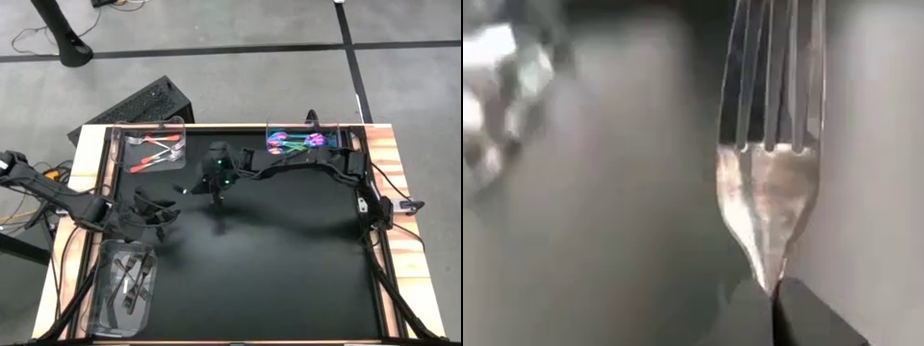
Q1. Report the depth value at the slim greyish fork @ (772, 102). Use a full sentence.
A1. From the lens, the slim greyish fork @ (772, 102) is about 4.8 inches away.

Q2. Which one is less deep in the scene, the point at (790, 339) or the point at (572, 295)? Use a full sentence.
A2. Between the point at (572, 295) and the point at (790, 339), the nearer to the camera turns out to be the point at (790, 339).

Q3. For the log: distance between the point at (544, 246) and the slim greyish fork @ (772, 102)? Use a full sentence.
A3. distance from the point at (544, 246) to the slim greyish fork @ (772, 102) is roughly 7.0 inches

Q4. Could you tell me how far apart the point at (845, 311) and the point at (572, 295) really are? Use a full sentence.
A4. The point at (572, 295) lies at a distance from the point at (845, 311) of about 4.9 inches.

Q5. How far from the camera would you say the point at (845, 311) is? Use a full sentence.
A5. From the lens, the point at (845, 311) is about 7.9 inches away.

